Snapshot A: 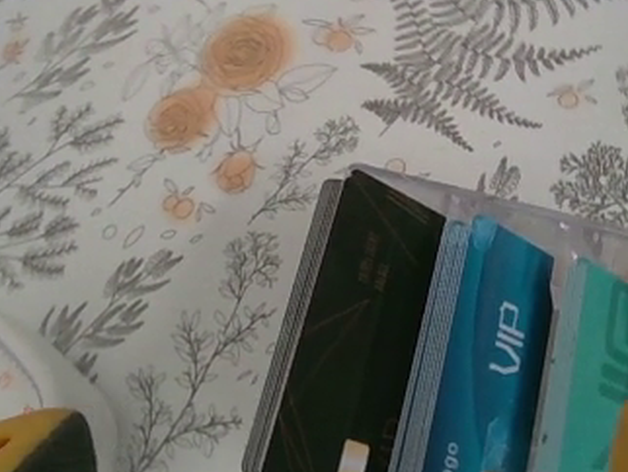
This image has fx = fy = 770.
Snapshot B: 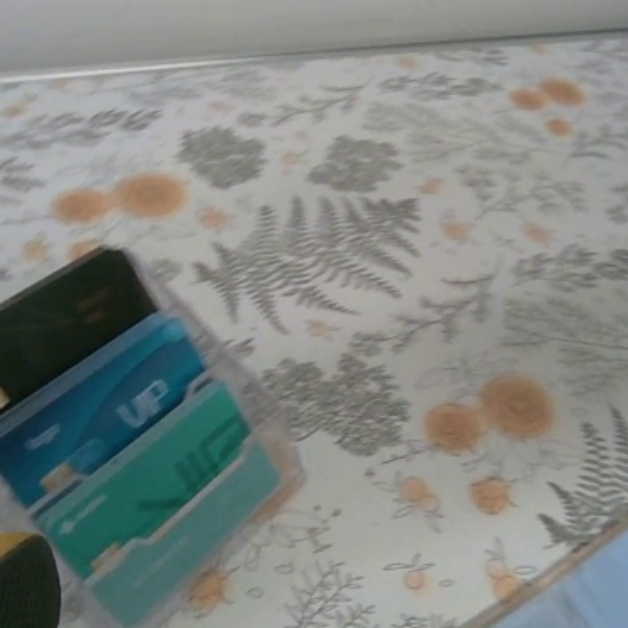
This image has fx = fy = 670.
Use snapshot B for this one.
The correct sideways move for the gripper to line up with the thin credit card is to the left.
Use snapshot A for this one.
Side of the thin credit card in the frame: right.
